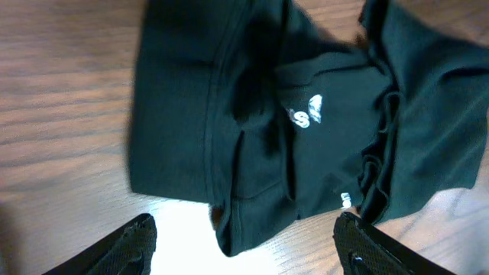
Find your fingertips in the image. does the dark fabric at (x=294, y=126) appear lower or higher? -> higher
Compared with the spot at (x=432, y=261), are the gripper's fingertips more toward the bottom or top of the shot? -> top
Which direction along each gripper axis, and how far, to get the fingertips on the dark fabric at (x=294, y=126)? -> right 33 mm, then up 7 mm, then forward 80 mm
